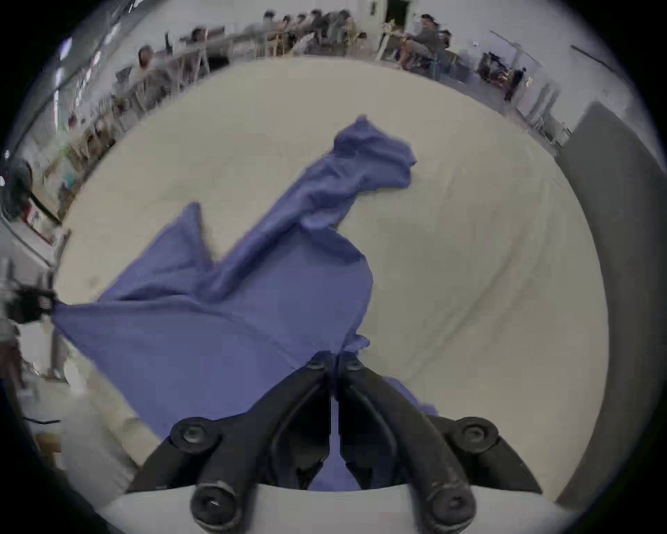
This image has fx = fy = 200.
the point at x=335, y=127 depth from viewpoint (meters): 0.301
nearer item, the point at x=302, y=194 vs the point at x=208, y=139: point at x=302, y=194
the point at x=411, y=172 depth estimate (meters): 0.253
camera depth of the point at x=388, y=177 (meters): 0.227
the point at x=369, y=94 depth estimate (meters): 0.387
straight-line distance the point at x=411, y=172 to the point at x=302, y=194 (meters): 0.162
the point at x=431, y=273 ↔ the point at x=335, y=127 distance (meters): 0.299
